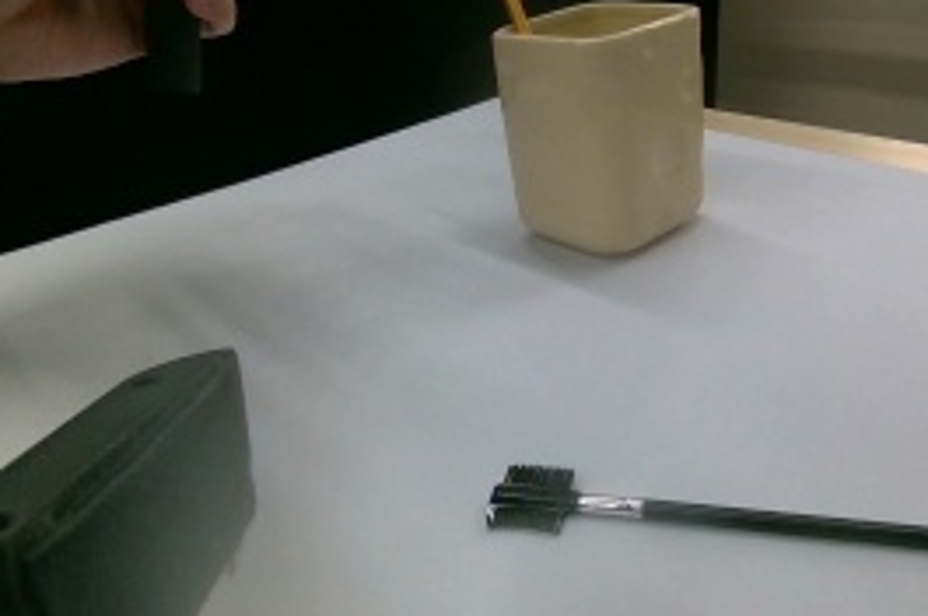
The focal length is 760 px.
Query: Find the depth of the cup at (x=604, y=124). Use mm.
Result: The cup at (x=604, y=124) sits about 347 mm away.
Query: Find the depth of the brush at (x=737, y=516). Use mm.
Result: The brush at (x=737, y=516) sits about 226 mm away.
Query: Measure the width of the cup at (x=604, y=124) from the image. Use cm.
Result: Around 9.8 cm, I'd say.
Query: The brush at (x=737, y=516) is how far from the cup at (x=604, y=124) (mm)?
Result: Estimated: 194 mm.
